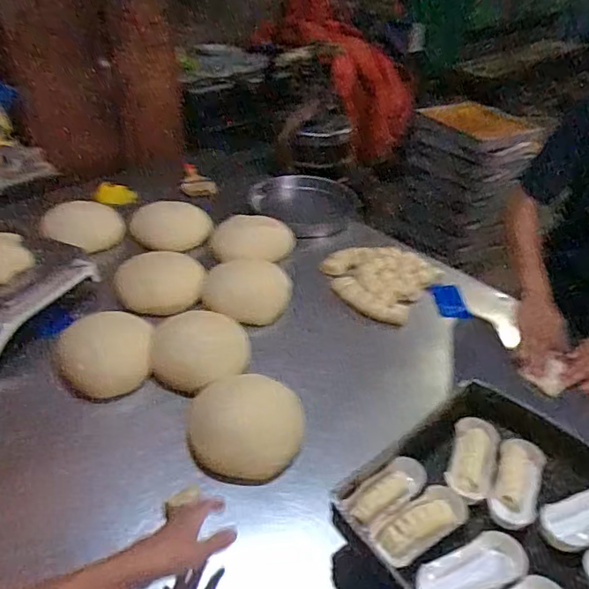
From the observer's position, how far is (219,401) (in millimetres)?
983

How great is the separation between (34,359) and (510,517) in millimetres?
873

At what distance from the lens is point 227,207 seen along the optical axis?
1608 millimetres

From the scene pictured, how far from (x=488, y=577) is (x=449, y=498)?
111 millimetres

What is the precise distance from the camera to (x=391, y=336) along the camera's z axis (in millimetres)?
1173

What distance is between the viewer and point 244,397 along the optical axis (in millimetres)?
984

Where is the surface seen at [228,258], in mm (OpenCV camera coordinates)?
(-164, -89, 1345)

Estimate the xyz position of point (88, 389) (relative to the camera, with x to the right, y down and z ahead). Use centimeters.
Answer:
(-39.1, 18.0, 102.1)

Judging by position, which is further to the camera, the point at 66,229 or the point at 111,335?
the point at 66,229

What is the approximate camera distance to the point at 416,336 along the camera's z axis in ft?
3.839

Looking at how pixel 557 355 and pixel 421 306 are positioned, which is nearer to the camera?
pixel 557 355

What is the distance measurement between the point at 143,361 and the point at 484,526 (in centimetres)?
66.2

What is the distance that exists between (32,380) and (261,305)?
1.669 feet

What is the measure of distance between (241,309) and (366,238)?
1.467 feet

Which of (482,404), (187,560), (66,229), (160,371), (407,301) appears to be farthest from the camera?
(66,229)

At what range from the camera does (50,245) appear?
1.184m

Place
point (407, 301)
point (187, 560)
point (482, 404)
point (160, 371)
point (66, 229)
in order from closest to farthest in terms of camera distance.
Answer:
point (187, 560) < point (482, 404) < point (160, 371) < point (407, 301) < point (66, 229)

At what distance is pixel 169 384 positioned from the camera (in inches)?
40.01

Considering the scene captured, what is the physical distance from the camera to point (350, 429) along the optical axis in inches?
37.23

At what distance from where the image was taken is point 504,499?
2.555 feet

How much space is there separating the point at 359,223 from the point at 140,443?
2.830ft

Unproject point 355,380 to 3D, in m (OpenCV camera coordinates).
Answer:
(0.121, 0.169, 1.057)

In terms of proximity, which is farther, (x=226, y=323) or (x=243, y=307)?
(x=243, y=307)
